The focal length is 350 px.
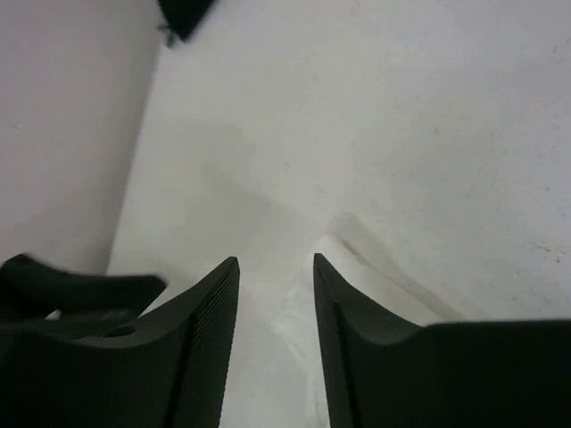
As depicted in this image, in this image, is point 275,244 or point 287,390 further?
point 275,244

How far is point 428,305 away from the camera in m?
0.242

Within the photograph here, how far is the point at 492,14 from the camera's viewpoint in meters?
0.239

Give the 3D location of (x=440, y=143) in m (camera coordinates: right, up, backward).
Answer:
(0.111, 0.054, -0.252)

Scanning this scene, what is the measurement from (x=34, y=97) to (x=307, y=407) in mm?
619

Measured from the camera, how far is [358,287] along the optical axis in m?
0.282

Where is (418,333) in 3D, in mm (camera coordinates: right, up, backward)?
(14, -13, -38)

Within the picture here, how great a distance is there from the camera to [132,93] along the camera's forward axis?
0.663 m

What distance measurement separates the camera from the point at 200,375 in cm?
8.3

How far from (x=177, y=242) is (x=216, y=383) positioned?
0.417 meters

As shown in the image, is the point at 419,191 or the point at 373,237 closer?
the point at 419,191

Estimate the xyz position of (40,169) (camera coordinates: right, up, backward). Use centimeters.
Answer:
(-42.4, 8.1, -59.7)

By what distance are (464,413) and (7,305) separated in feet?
0.988

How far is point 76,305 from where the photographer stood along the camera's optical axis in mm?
263

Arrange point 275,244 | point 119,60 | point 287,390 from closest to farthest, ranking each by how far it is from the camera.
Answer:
1. point 287,390
2. point 275,244
3. point 119,60

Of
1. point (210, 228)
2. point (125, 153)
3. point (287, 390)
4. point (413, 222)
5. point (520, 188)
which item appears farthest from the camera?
point (125, 153)

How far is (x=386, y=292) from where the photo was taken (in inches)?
10.41

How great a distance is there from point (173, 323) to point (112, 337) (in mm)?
14

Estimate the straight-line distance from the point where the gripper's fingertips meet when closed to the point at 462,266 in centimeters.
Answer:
14.6

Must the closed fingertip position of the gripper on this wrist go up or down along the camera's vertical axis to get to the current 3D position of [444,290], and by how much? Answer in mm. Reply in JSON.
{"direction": "down", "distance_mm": 30}

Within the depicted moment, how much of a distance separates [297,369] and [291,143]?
0.714 feet

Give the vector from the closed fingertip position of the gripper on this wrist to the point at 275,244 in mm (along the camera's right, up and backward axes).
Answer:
(-7, -9, -207)

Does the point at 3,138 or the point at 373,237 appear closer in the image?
the point at 373,237

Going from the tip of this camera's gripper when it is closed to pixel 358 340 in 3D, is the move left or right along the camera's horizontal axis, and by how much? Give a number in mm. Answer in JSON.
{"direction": "right", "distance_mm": 18}

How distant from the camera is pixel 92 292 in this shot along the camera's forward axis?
26.2 cm

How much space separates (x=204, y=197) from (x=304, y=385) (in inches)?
10.33

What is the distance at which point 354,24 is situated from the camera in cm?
32.3
